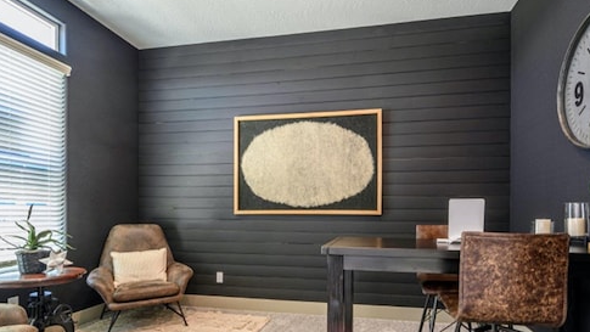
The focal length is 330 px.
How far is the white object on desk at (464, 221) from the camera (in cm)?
198.7
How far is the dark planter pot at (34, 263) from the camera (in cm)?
245.1
